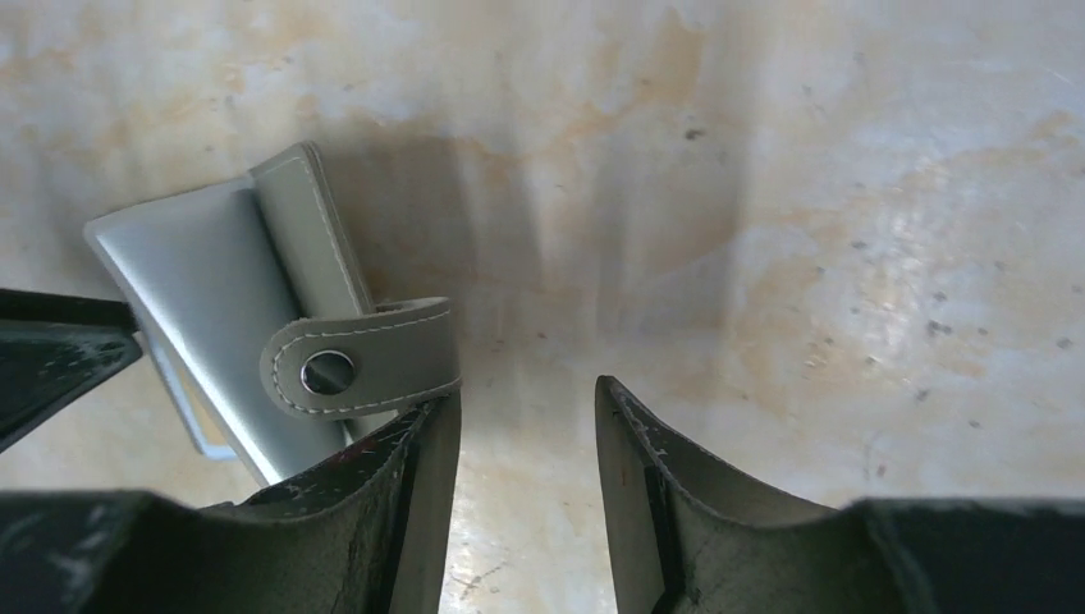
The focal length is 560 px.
Input: Estimate the grey snap strap's real width, not how big it looks in the image. I need it in cm.
Output: 2.0 cm.
Input: Give me the direct distance from the metal snap stud at 329,367 to the grey snap strap at 381,357. I need it in cm.
Output: 1.0 cm.
Input: Looking at this photo, what's the depth of the grey snap strap in cm?
Output: 11.2 cm.
Input: Depth estimate for the metal snap stud, please. I need it in cm.
Output: 10.6 cm.
Input: What's the overall length of the grey snap strap in cm?
Output: 3.8 cm.
